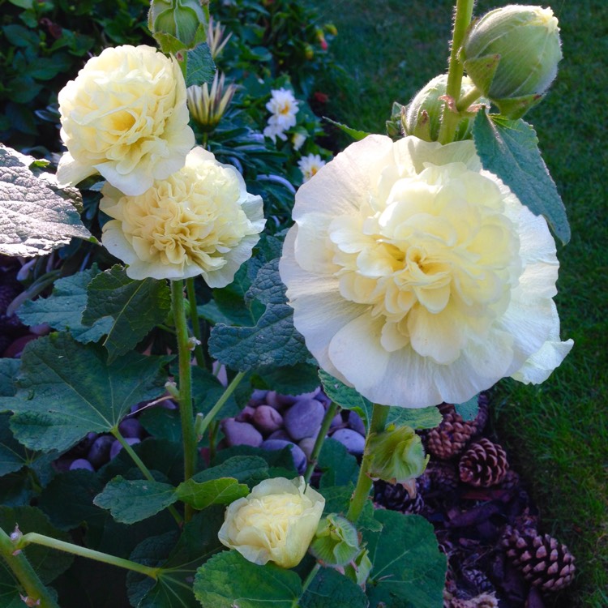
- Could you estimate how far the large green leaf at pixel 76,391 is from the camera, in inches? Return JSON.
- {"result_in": 22.8}
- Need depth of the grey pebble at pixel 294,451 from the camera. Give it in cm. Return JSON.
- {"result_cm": 83.8}
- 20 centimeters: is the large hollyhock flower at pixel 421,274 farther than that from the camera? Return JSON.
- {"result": true}
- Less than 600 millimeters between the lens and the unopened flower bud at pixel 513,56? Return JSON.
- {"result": true}
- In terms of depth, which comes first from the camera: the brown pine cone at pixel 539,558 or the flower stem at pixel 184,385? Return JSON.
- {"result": "flower stem"}
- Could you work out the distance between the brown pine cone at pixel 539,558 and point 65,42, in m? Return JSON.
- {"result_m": 0.617}
